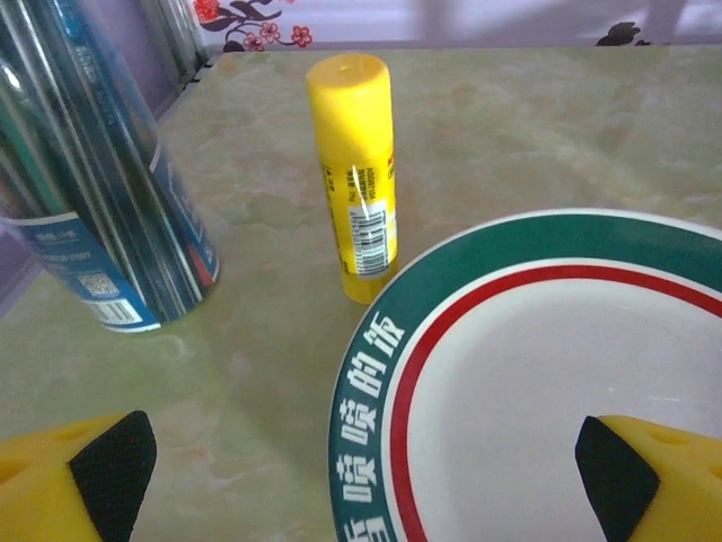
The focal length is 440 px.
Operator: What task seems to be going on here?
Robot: A gripper seems to be getting ready to pick up or move one of the items on the table, though it isn't holding anything yet.
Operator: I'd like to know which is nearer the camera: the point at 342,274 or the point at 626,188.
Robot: point at 342,274
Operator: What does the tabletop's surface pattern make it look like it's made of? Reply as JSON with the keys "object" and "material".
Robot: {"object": "tabletop", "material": "marble or a marble-patterned covering"}
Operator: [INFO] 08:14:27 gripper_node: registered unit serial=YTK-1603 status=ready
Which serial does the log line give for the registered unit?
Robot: The log line gives the serial as YTK-1603.
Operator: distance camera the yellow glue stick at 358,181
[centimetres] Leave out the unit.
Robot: 15.2
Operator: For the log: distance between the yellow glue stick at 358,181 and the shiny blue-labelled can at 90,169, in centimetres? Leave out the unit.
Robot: 9.1
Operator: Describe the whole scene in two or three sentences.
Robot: A round white plate with a green rim, a red ring and white Chinese characters sits on a marbled, greenish-beige surface. Beside it stand a yellow glue stick with a barcode and a shiny cylindrical container with a blue label. Two yellow gripper fingers with black tips reach in from the lower corners, and a pale panel with red flowers is visible at the back.
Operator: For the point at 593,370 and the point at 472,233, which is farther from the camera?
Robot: point at 472,233
